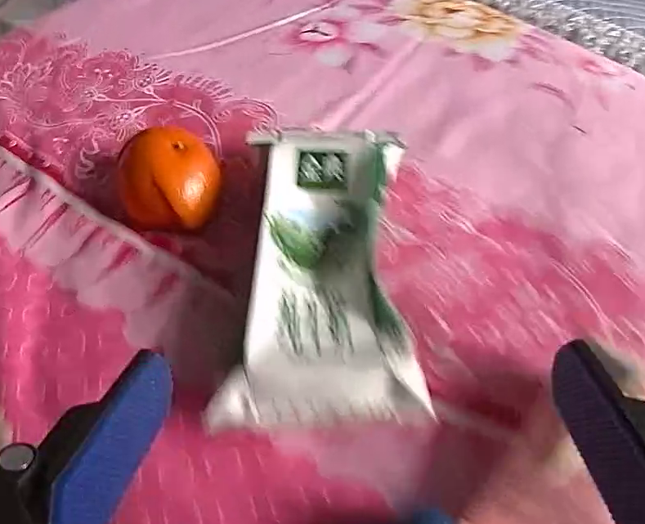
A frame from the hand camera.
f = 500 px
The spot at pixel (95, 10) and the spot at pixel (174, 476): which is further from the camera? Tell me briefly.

The spot at pixel (95, 10) is further.

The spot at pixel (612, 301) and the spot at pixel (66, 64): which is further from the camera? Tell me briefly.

The spot at pixel (66, 64) is further.

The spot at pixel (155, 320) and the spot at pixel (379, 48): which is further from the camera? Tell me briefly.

The spot at pixel (379, 48) is further.

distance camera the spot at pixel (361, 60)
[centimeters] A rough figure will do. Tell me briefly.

I'd say 36 cm.

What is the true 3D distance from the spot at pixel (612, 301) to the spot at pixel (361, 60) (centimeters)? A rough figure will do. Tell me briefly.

The distance is about 25 cm.

